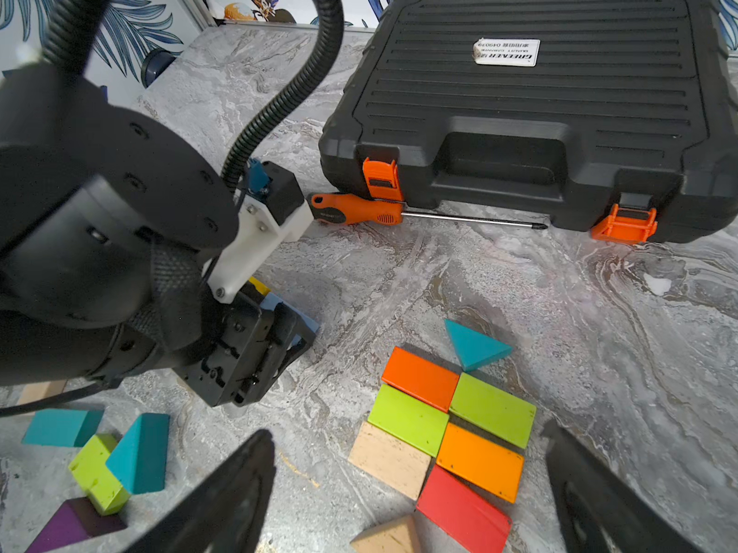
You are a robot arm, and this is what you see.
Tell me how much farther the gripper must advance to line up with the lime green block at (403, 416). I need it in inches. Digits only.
4.3
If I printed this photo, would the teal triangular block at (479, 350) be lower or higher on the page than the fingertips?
higher
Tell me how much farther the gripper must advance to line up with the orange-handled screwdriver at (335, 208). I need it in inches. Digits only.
10.3
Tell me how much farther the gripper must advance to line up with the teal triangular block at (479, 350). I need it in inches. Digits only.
5.2
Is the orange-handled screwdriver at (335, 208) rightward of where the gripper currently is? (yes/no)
no
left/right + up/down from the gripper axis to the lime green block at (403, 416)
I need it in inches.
left by 0.3, then down by 4.7
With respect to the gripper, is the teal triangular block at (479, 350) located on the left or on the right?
right
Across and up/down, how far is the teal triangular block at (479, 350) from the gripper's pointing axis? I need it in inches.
right by 2.0, then down by 2.9
